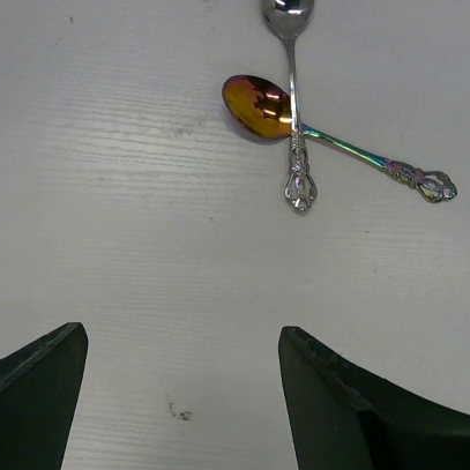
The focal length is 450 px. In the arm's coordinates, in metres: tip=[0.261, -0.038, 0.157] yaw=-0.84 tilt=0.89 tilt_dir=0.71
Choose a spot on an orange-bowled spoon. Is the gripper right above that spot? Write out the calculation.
Orange-bowled spoon: at (255, 105)
Where the gripper would land: (185, 310)
Gap right in the picture ≈ 0.042 m
Gap up in the picture ≈ 0.125 m
Picture right, in the arm's axes = (cos(yaw), sin(yaw)) = (cos(-0.84), sin(-0.84)) = (0.667, -0.745)
Picture up, in the arm's axes = (-sin(yaw), cos(yaw)) = (0.745, 0.667)
Move = gap right * picture right + gap up * picture up = 0.042 * (0.667, -0.745) + 0.125 * (0.745, 0.667) = (0.121, 0.052) m
Goal = tip + move = (0.261, -0.038) + (0.121, 0.052) = (0.382, 0.014) m
Distance to move = sqrt(0.121^2 + 0.052^2) = 0.132 m
Lined up (within 0.02 m)? 0.132 >= 0.02, so no
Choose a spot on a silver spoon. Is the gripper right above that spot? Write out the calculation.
Silver spoon: at (292, 57)
Where the gripper would land: (185, 310)
Gap right in the picture ≈ 0.068 m
Gap up in the picture ≈ 0.162 m
Picture right, in the arm's axes = (cos(yaw), sin(yaw)) = (cos(-0.84), sin(-0.84)) = (0.667, -0.745)
Picture up, in the arm's axes = (-sin(yaw), cos(yaw)) = (0.745, 0.667)
Move = gap right * picture right + gap up * picture up = 0.068 * (0.667, -0.745) + 0.162 * (0.745, 0.667) = (0.166, 0.057) m
Goal = tip + move = (0.261, -0.038) + (0.166, 0.057) = (0.427, 0.019) m
Distance to move = sqrt(0.166^2 + 0.057^2) = 0.176 m
Lined up (within 0.02 m)? 0.176 >= 0.02, so no
